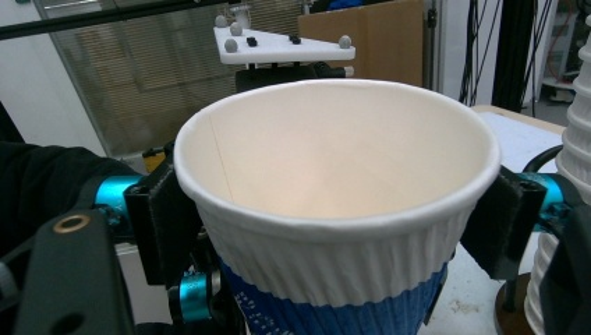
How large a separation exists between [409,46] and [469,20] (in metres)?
0.670

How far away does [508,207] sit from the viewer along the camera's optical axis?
72mm

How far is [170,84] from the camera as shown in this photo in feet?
7.786

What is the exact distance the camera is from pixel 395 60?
1.830 meters

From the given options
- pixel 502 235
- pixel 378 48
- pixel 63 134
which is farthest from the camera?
pixel 63 134

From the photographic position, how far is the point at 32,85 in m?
2.297

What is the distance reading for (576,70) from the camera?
233.1cm

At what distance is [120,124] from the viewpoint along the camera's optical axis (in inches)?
97.04

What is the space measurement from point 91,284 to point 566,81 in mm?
3173

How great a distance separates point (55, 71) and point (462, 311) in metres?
2.972

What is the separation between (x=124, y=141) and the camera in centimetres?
251.9

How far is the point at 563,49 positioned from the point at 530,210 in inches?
126.18

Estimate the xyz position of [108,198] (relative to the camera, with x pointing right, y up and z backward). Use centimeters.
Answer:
(-4.9, -0.8, -7.8)

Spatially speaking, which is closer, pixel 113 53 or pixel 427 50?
pixel 427 50

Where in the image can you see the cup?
(335, 194)

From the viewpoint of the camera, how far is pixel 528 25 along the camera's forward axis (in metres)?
1.160

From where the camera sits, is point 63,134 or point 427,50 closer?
point 427,50

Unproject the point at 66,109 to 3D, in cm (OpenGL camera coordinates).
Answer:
(-182.9, 45.9, -239.8)
